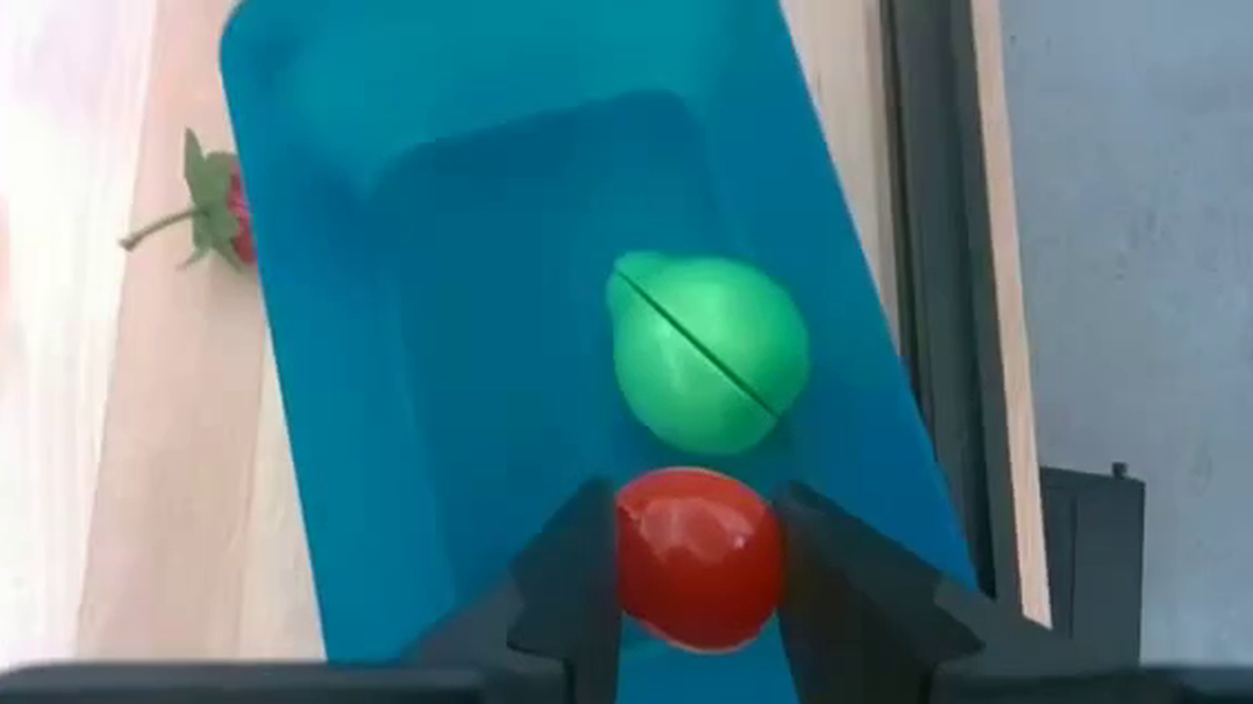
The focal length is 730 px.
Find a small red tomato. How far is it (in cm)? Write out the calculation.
Pixel: (698, 534)
Endpoints: (700, 469), (700, 651)
Size in pixels = 651 − 469 = 182 px
True size ≈ 2.4 cm
Distance = focal length × true size ÷ size in pixels = 730 × 2.4 ÷ 182 = 9.6 cm
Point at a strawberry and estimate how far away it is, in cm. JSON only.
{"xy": [216, 212], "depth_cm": 20.5}
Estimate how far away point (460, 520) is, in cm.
20.9
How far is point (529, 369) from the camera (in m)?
0.218
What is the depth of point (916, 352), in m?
0.201
